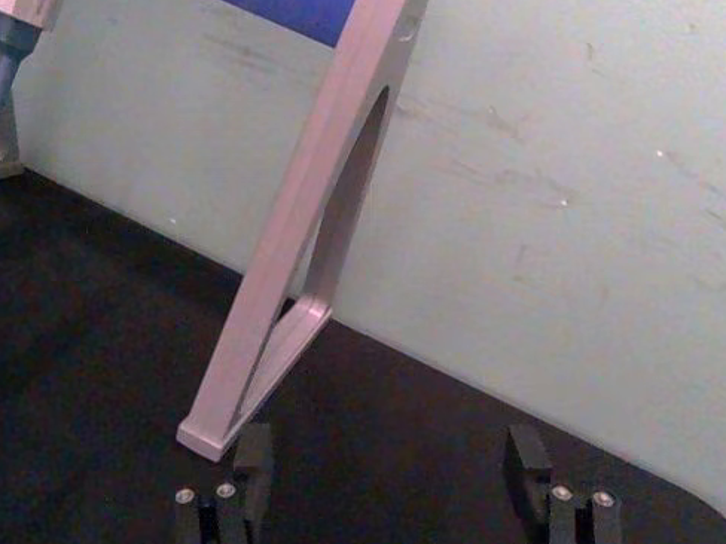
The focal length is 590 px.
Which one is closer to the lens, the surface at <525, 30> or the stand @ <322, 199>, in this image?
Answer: stand @ <322, 199>
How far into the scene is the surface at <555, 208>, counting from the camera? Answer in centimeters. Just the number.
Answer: 38.3
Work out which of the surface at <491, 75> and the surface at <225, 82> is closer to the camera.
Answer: surface at <491, 75>
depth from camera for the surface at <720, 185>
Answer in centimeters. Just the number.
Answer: 35.2
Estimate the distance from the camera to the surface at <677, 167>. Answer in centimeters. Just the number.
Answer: 35.5
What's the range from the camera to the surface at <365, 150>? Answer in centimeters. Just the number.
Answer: 33.2
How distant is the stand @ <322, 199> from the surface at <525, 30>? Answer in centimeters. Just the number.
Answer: 18.2
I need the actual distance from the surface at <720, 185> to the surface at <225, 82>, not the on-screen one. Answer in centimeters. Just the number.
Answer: 33.4
